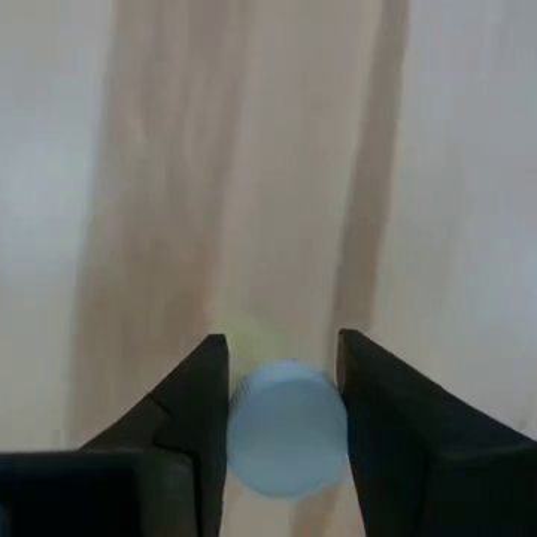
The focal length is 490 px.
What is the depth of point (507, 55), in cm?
17.5
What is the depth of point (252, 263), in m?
0.173
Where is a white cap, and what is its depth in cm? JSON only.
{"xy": [288, 454], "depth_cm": 9.2}
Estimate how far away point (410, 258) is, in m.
0.179
